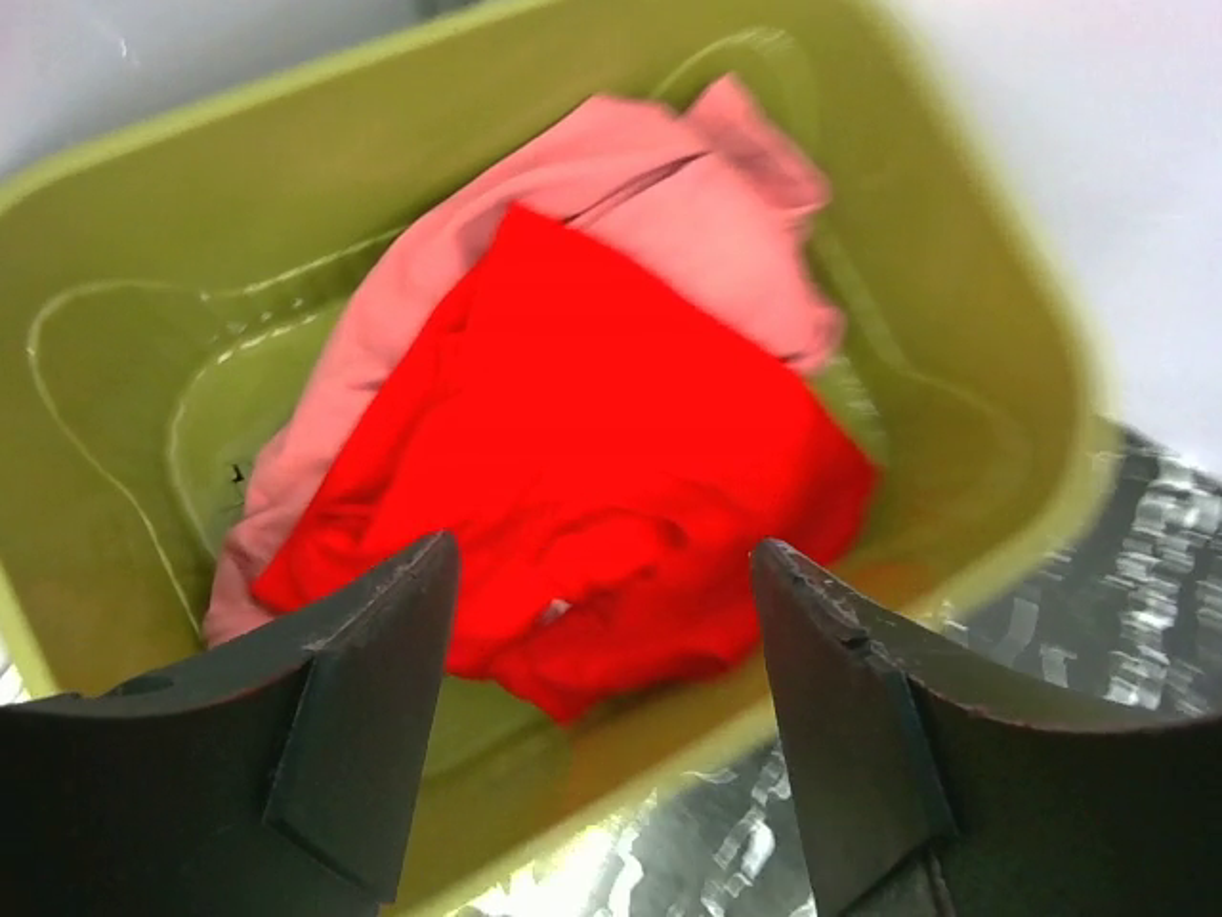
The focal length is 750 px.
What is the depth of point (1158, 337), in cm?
39.9
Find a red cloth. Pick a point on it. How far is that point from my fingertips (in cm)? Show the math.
Where the fingertips would meet: pixel (604, 562), depth ≈ 14.9 cm
Red cloth: pixel (604, 444), depth ≈ 33.9 cm
Forward = object depth - fingertip depth = 33.9 - 14.9 = 19.0 cm
Right of the fingertips ≈ -0.2 cm
Down from the fingertips ≈ -2.9 cm
Total distance = sqrt(forward^2 + right^2 + down^2) = sqrt(19.0^2 + (-0.2)^2 + (-2.9)^2) = 19.2 cm
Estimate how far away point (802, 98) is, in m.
0.346
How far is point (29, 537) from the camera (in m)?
0.235
